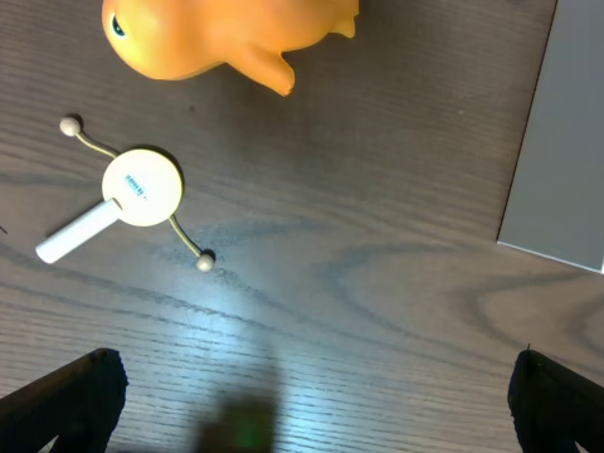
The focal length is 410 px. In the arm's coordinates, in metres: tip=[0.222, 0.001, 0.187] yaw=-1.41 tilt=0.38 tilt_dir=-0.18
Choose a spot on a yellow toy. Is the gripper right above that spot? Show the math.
Yellow toy: pixel (175, 37)
Spot straight below the gripper: (272, 246)
Error right in the image ≈ -0.052 m
Error up in the image ≈ 0.120 m
Image right, in the arm's axes = (cos(yaw), sin(yaw)) = (cos(-1.41), sin(-1.41)) = (0.160, -0.987)
Image up, in the arm's axes = (-sin(yaw), cos(yaw)) = (0.987, 0.160)
Move = error right * image right + error up * image up = -0.052 * (0.160, -0.987) + 0.120 * (0.987, 0.160) = (0.110, 0.071) m
Goal = tip + move = (0.222, 0.001) + (0.110, 0.071) = (0.332, 0.072) m
Distance to move = sqrt(0.110^2 + 0.071^2) = 0.131 m
Lined up (within 0.02 m)? 0.131 >= 0.02, so no
